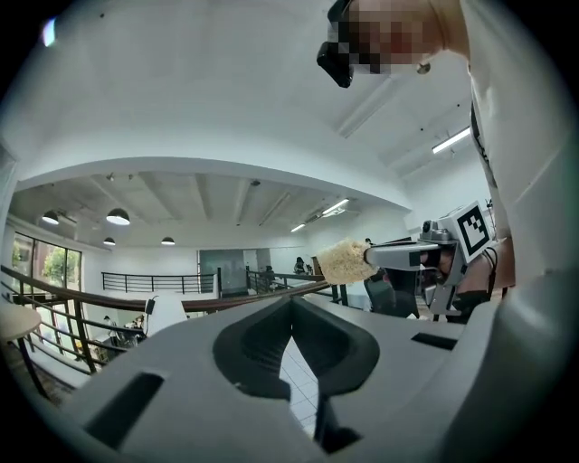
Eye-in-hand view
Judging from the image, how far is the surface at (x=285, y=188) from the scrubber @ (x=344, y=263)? 425 centimeters
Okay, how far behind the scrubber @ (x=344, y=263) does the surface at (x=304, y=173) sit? 130 centimeters
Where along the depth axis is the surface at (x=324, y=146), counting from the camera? 189 centimeters
